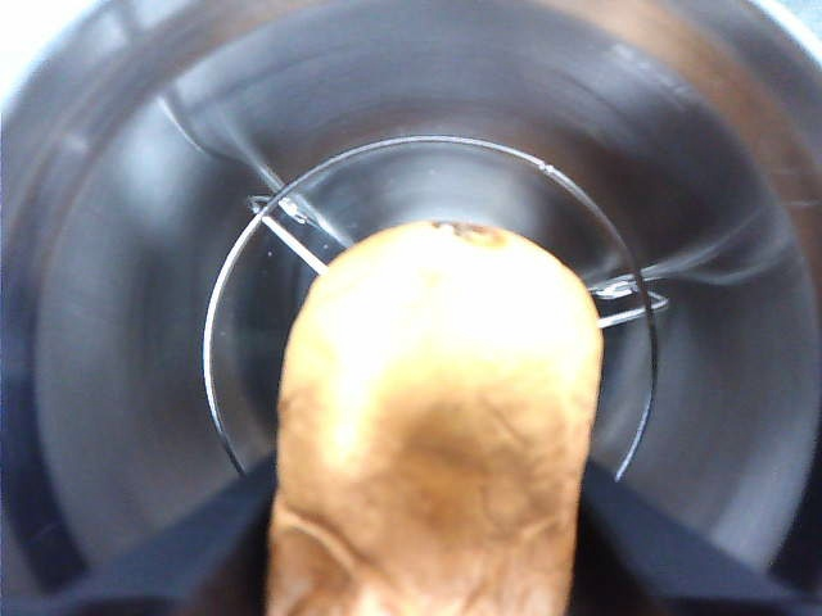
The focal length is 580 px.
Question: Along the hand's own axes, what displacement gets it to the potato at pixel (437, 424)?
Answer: right by 0.1 centimetres, then up by 3.2 centimetres, then back by 4.2 centimetres

